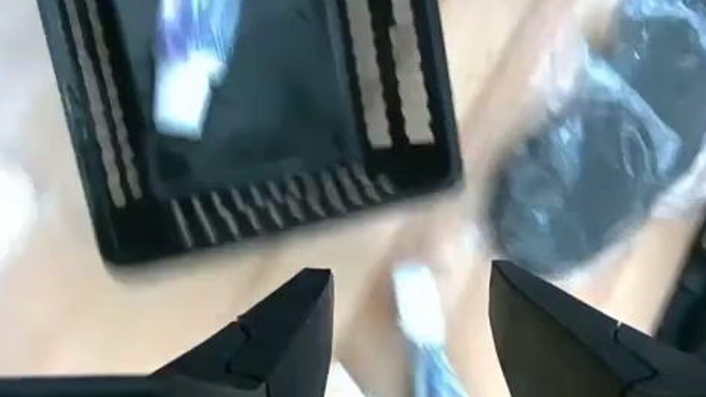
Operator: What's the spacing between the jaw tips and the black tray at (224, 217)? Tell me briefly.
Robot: The gap from the gripper tips to the black tray at (224, 217) is around 8 centimetres.
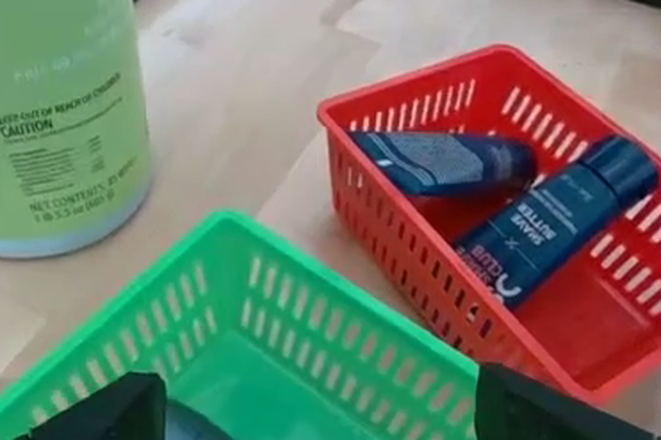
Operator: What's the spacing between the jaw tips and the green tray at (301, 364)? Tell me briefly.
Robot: The gap from the gripper tips to the green tray at (301, 364) is around 12 centimetres.
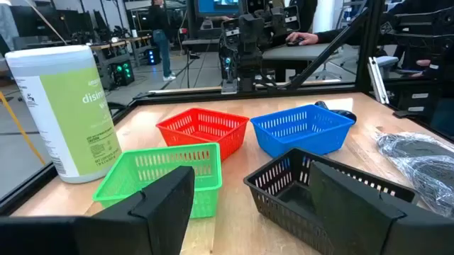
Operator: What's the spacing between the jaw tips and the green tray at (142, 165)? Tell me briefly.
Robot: The gap from the gripper tips to the green tray at (142, 165) is around 31 centimetres.
